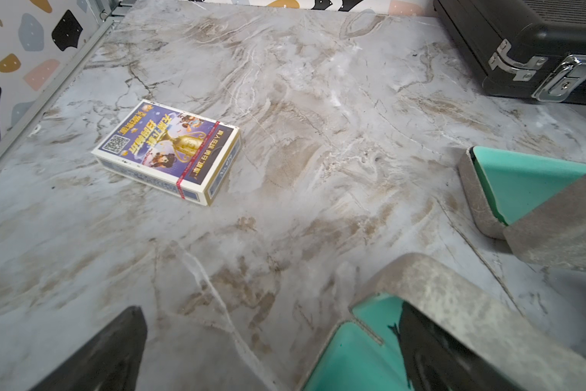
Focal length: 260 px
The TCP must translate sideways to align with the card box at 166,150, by 7.4 cm to the left.
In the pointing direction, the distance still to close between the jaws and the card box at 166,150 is 10.6 cm.
